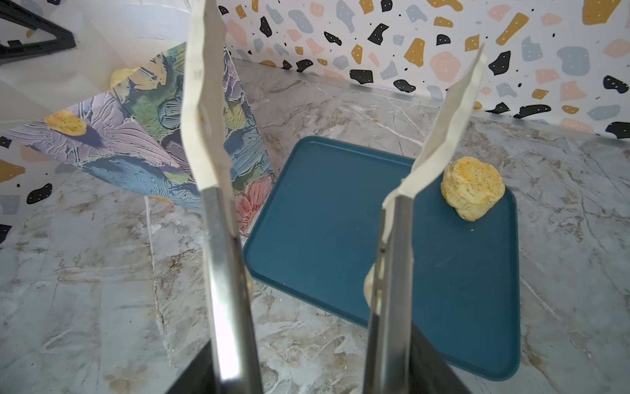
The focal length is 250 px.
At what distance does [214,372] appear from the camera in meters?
0.07

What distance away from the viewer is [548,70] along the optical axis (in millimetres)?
427

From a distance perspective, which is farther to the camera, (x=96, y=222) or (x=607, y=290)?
(x=96, y=222)

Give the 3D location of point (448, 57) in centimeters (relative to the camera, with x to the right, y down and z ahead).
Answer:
(25.9, -25.5, 47.6)

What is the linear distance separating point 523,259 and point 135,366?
0.56m

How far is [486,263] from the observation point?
36.1 cm

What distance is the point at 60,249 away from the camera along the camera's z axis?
44.8cm

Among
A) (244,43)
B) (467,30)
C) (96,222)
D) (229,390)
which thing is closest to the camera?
(229,390)

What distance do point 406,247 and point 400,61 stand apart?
55.2 cm

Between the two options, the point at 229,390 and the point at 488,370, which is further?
the point at 488,370

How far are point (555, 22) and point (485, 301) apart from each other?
411 millimetres

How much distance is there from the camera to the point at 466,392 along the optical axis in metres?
0.06

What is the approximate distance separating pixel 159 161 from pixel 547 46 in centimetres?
60.1

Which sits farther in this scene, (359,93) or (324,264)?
(359,93)

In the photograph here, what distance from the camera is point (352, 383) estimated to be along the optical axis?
0.32m

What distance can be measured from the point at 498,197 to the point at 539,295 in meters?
0.13

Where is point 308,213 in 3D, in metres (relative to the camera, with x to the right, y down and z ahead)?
(-0.010, 0.025, 0.426)

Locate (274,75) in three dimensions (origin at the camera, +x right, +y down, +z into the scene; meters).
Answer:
(-0.100, -0.284, 0.620)

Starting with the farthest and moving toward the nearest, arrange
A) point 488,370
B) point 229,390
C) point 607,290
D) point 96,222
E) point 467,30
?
point 96,222
point 467,30
point 607,290
point 488,370
point 229,390

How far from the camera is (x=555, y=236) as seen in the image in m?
0.38

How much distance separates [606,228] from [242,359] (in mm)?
548

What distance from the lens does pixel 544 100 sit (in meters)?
0.47

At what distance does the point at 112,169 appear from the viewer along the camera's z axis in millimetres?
282
